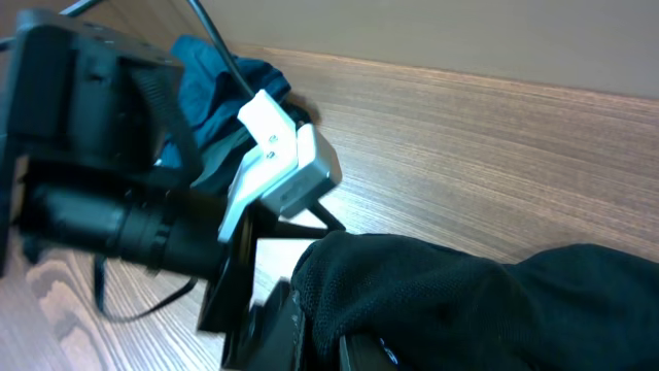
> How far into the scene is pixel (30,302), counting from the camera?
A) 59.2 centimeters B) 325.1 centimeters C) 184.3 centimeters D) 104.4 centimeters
A
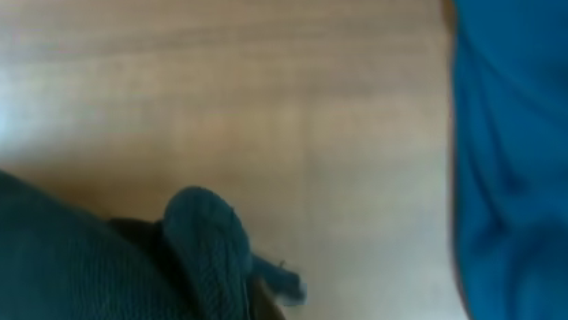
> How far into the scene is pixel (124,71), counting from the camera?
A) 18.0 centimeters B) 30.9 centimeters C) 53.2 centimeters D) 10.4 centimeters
B
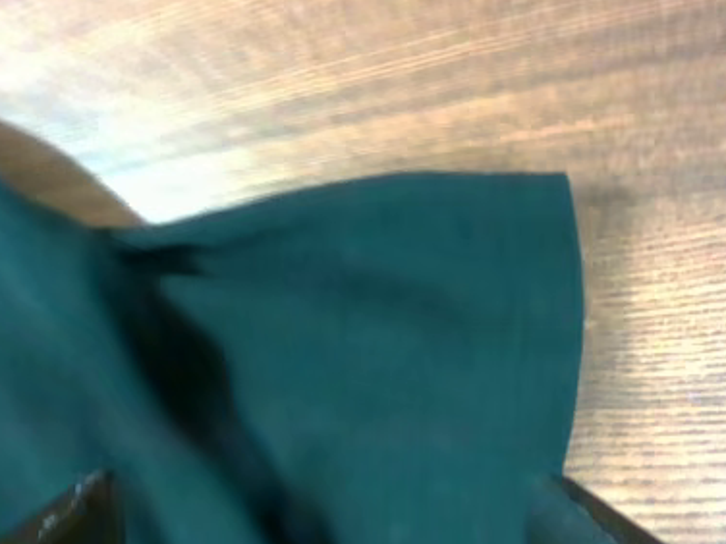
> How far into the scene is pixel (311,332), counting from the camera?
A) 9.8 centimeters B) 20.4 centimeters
B
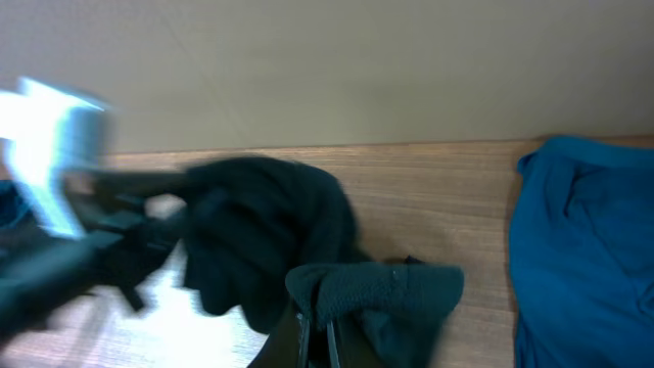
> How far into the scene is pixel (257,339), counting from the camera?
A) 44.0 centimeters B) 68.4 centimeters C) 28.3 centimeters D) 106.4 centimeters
A
